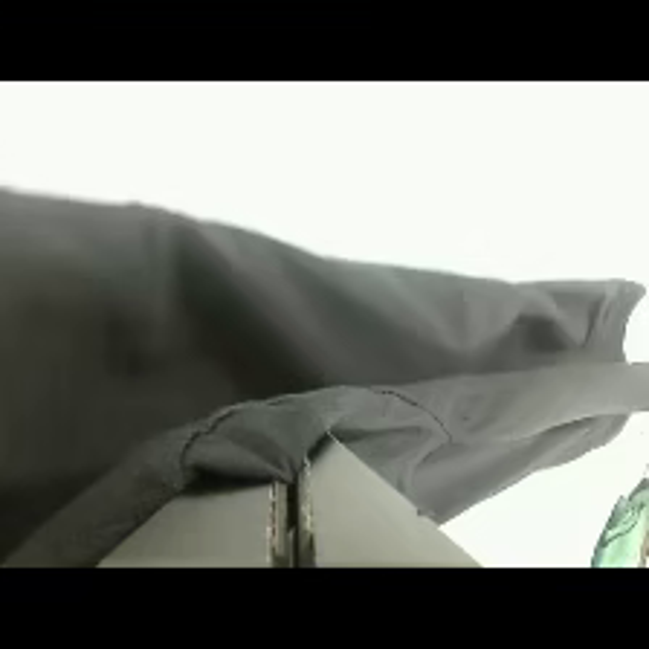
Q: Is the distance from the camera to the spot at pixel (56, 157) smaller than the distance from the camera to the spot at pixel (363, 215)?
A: Yes.
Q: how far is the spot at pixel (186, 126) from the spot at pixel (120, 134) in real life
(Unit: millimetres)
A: 23
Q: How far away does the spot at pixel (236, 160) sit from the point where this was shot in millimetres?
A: 223
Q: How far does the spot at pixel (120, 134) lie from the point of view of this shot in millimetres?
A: 188
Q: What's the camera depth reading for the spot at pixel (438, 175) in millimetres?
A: 323
